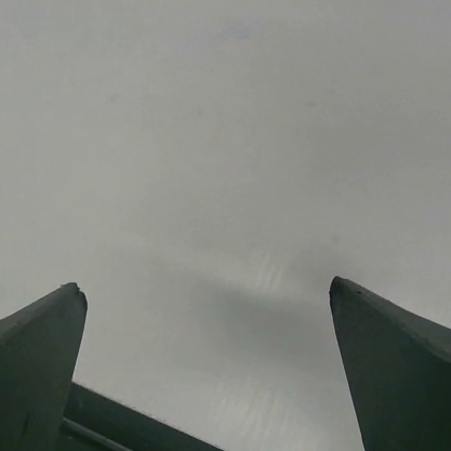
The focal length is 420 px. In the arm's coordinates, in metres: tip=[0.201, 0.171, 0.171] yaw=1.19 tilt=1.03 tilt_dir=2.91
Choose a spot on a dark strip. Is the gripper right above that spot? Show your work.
Dark strip: at (135, 449)
Spot straight below the gripper: (263, 290)
Gap right in the image ≈ -0.097 m
Gap up in the image ≈ -0.119 m
Image right, in the arm's axes = (cos(yaw), sin(yaw)) = (cos(1.19), sin(1.19)) = (0.372, 0.928)
Image up, in the arm's axes = (-sin(yaw), cos(yaw)) = (-0.928, 0.372)
Move = gap right × image right + gap up × image up = -0.097 × (0.372, 0.928) + (-0.119) × (-0.928, 0.372) = (0.074, -0.134) m
Target = tip + move = (0.201, 0.171) + (0.074, -0.134) = (0.275, 0.037) m
Distance to move = √(0.074² + (-0.134)²) = 0.153 m
Lined up (within 0.02 m)? 0.153 ≥ 0.02, so no
